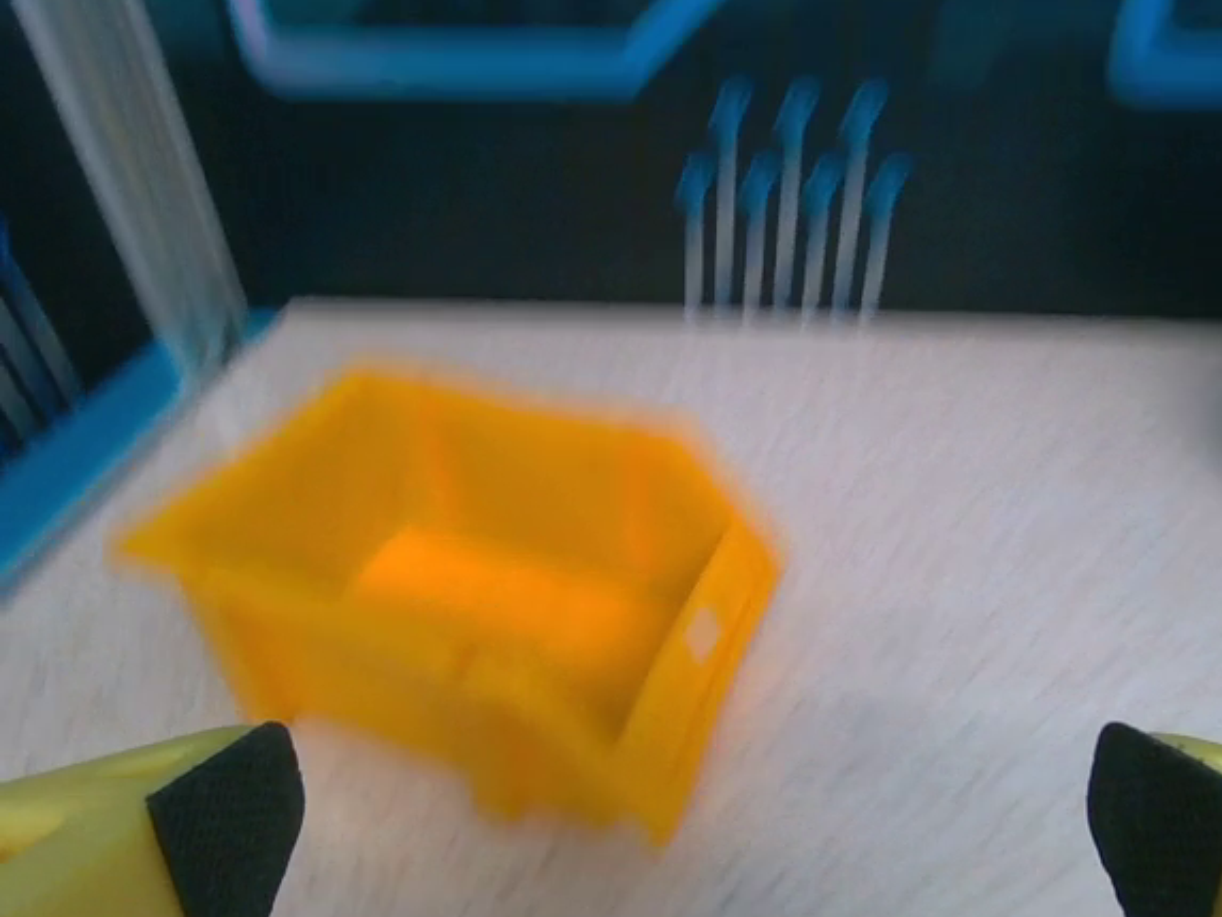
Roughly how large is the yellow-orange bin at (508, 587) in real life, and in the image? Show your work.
True span ≈ 18.4 cm
Edges: (214, 473), (727, 683)
Span in the image = √((727 - 214)² + (683 - 473)²) = 554 px
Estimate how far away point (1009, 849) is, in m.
0.244
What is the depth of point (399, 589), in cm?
33.3
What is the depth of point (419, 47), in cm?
45.3
